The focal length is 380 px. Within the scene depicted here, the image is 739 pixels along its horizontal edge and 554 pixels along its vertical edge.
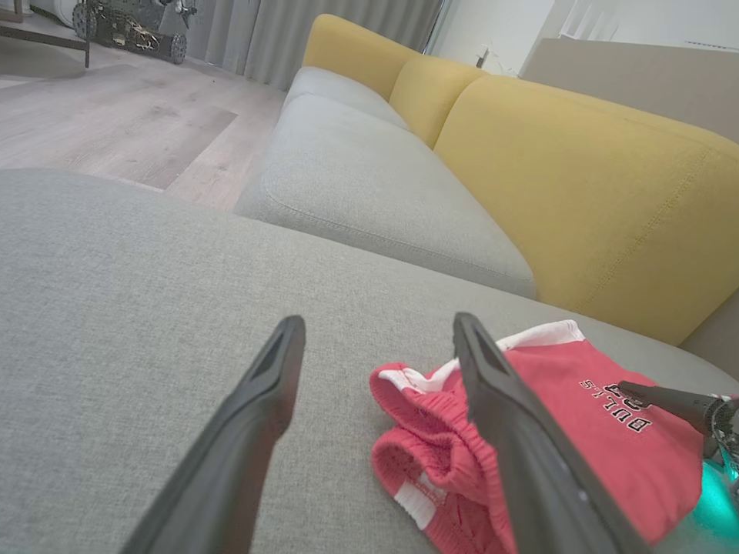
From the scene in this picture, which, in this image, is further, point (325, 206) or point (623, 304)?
point (623, 304)

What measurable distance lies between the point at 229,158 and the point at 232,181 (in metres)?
0.240

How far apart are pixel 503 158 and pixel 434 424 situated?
3.298 ft

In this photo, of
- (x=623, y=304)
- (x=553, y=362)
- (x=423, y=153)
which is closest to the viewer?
(x=553, y=362)

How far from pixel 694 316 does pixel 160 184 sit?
1.411m

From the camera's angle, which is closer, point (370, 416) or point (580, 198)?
point (370, 416)

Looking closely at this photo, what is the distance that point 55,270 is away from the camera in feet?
0.811

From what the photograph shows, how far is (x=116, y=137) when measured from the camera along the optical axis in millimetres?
1347

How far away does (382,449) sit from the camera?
190mm

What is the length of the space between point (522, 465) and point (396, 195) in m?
0.655

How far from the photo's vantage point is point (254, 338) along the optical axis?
0.252 m

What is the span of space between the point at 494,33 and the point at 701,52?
1405 mm

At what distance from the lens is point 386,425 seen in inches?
9.00

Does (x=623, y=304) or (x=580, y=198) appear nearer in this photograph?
(x=623, y=304)

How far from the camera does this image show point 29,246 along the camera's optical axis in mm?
259

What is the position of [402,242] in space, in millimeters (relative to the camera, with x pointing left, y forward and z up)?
(-53, 615, 55)

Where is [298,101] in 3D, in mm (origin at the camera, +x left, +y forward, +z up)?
(236, 1271, 580)

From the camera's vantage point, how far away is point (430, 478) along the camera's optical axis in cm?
16.7

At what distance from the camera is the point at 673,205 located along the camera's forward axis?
582mm

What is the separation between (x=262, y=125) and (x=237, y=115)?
0.457ft

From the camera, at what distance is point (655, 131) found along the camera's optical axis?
2.126ft

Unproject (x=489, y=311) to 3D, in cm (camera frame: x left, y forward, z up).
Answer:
(-13.2, 41.1, -3.8)

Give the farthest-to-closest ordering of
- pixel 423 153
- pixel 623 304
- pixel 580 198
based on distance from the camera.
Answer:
pixel 423 153 → pixel 580 198 → pixel 623 304
